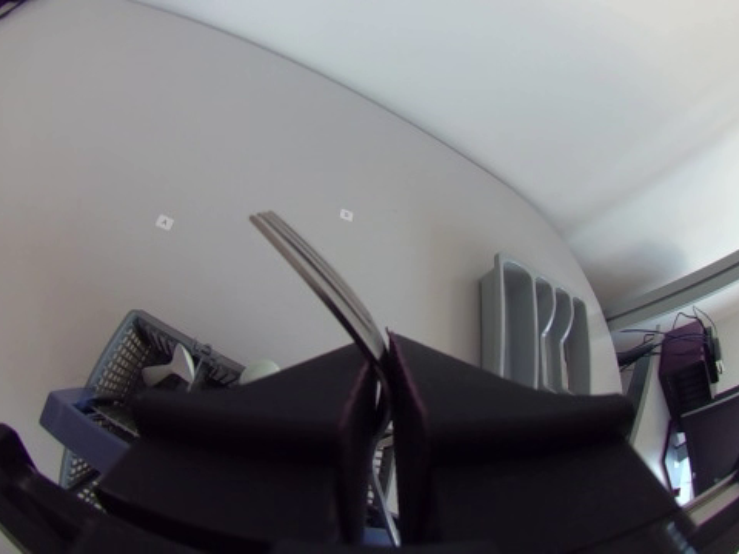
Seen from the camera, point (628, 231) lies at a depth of 789 millimeters.
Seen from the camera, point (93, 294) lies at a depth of 268 millimeters.
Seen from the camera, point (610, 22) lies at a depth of 345 millimeters.
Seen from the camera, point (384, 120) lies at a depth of 576 millimeters.
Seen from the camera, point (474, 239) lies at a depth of 583 millimeters.
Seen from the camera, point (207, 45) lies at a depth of 435 millimeters.
